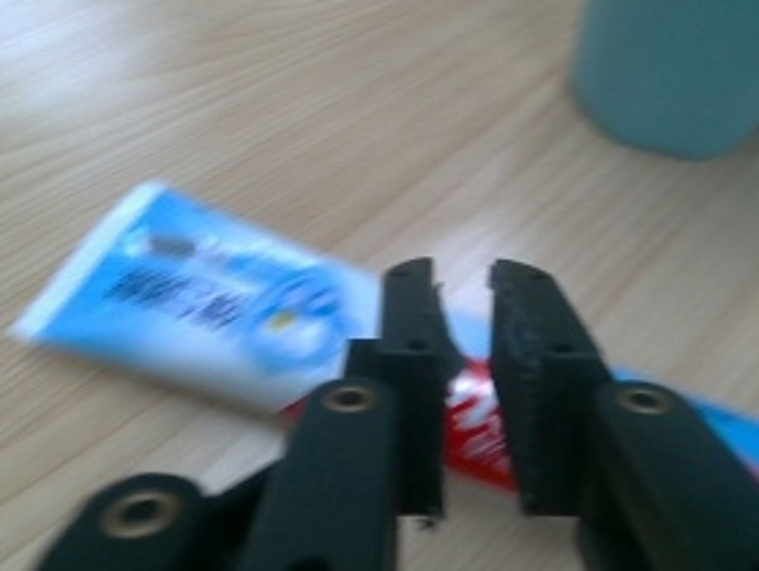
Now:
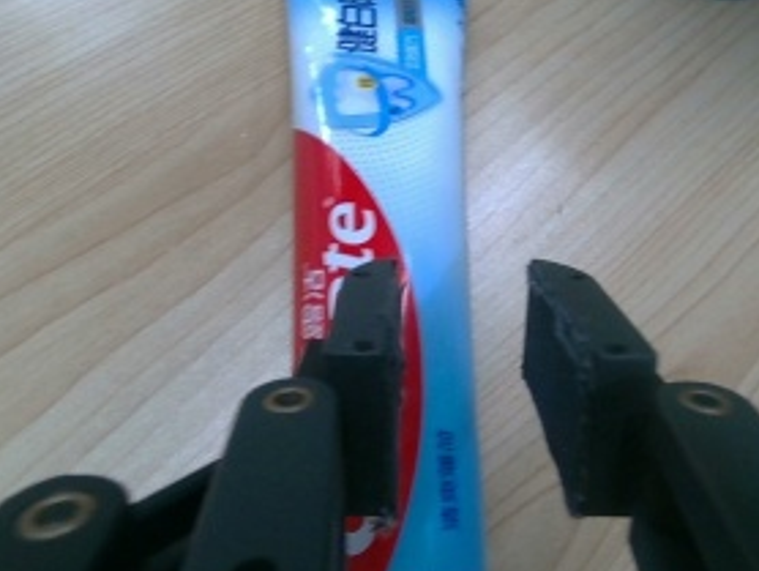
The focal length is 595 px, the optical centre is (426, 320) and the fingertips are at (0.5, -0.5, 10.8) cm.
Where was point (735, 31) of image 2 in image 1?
[703, 192]
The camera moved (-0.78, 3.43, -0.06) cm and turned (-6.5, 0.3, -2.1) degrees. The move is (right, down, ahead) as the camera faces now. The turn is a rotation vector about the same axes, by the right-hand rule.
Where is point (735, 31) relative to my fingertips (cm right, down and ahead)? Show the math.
Same point in image 1: (703, 192)
Lens distortion: small
With the camera's turn undone = (703, 192) rotated by (6.5, -0.3, 2.1) degrees = (714, 130)
Shift in y = 130 − 31 = 99 px
Pixels from centre = 130 − 320 = -190 px
Depth = (focal length × move down − pixels from centre × move ahead) / shift = (595 × 3.43 − (-190) × (-0.06)) / 99 = (2040.85 − 11.4) / 99 = 2029.45 / 99 = 20.5 cm
Right of the camera ≈ 10.8 cm
Down from the camera ≈ -10.1 cm
From the fingertips = (right, down, depth) − fingertips = (10.8, -10.1, 20.5) − (0.5, -0.5, 10.8) = (10.3, -9.6, 9.7) cm
If I closed now, would that point be between the fingertips? no
